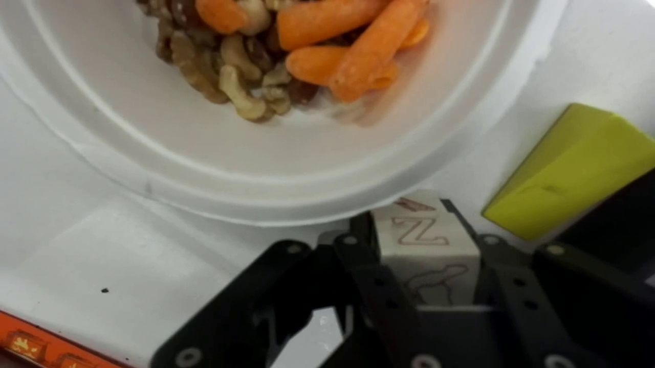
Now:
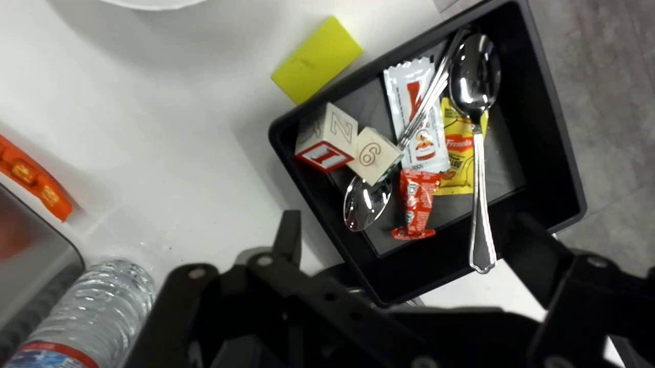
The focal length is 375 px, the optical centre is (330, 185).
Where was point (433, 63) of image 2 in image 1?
out of view
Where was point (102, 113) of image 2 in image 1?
hidden
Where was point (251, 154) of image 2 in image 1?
hidden
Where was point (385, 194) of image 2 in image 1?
out of view
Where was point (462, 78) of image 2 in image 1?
out of view
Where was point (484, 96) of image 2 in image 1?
out of view
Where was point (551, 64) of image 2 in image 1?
out of view
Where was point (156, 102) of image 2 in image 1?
hidden
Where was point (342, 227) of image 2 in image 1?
out of view
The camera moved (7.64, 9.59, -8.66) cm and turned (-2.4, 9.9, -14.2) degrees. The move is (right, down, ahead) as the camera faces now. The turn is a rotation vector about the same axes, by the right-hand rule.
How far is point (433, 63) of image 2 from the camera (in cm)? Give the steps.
Same point in image 1: out of view, so can't triangulate
Depth by eye ≈ 26.3 cm
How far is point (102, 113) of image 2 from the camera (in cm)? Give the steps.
Same point in image 1: hidden, so can't triangulate
Depth by eye ≈ 27.3 cm
